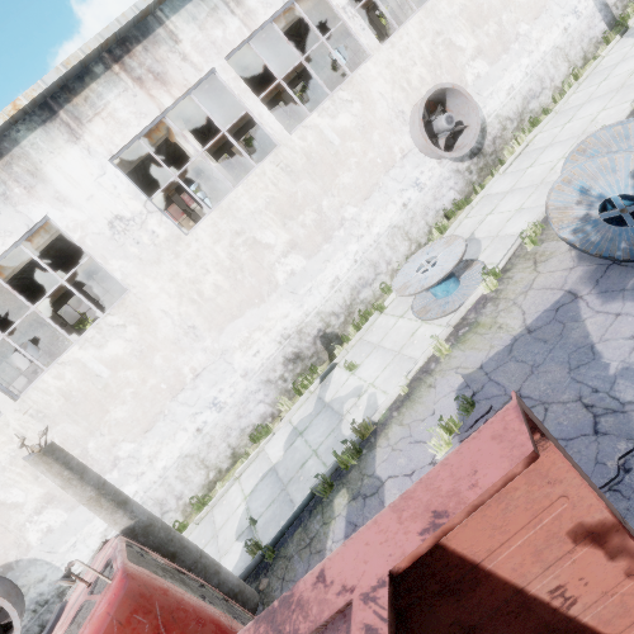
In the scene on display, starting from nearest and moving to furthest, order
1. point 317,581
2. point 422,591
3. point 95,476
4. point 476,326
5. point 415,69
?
point 317,581, point 422,591, point 95,476, point 476,326, point 415,69

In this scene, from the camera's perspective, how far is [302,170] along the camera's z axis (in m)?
11.3

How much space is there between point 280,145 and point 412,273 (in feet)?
17.0

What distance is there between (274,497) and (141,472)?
156 inches

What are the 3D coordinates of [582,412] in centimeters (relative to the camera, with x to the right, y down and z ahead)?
(357, 127, 584)

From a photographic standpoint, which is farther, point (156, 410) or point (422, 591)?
point (156, 410)

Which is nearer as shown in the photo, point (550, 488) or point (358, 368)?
point (550, 488)

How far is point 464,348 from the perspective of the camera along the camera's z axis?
8417 mm

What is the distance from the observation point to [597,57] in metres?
14.0

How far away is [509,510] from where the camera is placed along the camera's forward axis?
2.86 metres

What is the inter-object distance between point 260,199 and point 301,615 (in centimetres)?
993

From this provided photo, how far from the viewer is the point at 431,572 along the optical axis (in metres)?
2.92

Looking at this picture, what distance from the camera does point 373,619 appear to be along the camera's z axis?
2.30 metres

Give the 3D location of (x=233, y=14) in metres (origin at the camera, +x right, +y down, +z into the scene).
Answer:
(-2.23, -8.11, 10.15)

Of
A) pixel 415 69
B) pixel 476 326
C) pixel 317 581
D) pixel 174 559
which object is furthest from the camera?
pixel 415 69

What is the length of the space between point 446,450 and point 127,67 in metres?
11.1

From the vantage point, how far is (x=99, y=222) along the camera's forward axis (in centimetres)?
966

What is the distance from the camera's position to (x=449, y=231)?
12446mm

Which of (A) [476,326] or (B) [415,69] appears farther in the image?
(B) [415,69]

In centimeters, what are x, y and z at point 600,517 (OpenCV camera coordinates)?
(192, 136, 301)

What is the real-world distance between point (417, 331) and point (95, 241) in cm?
824

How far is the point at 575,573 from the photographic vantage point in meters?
3.14

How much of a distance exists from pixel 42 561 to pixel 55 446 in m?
6.83
